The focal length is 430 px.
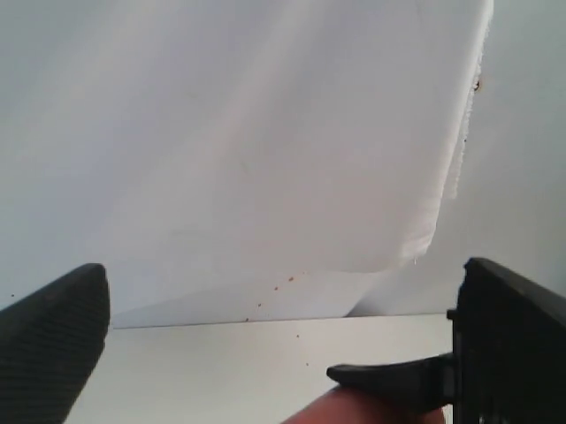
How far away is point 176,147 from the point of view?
18.07 inches

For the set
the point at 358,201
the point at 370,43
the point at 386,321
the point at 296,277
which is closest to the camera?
the point at 370,43

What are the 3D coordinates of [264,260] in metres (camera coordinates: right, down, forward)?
(-0.022, 0.089, 0.572)

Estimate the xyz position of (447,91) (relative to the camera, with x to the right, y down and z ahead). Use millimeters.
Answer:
(166, -101, 439)

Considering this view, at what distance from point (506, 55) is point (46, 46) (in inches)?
19.68

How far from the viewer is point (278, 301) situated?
62.7 cm

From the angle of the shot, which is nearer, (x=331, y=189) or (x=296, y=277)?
(x=331, y=189)

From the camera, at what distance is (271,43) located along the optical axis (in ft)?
1.401

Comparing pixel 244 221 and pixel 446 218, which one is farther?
pixel 446 218

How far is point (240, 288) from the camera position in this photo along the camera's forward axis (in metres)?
0.589

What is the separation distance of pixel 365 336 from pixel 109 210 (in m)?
0.420

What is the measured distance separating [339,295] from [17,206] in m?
0.441

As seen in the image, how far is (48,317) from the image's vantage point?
81 millimetres

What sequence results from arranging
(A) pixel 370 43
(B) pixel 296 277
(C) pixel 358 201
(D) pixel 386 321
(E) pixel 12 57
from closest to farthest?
(E) pixel 12 57 < (A) pixel 370 43 < (C) pixel 358 201 < (B) pixel 296 277 < (D) pixel 386 321

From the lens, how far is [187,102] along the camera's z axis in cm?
43.7

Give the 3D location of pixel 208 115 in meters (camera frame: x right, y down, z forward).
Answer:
(-0.076, -0.080, 0.449)

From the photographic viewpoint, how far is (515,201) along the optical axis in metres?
0.663

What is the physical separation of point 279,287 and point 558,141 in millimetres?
446

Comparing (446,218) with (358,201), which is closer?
(358,201)

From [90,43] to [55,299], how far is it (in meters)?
0.361

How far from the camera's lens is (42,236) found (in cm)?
46.7

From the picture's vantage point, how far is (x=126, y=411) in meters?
0.465

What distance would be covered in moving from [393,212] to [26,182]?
15.12 inches
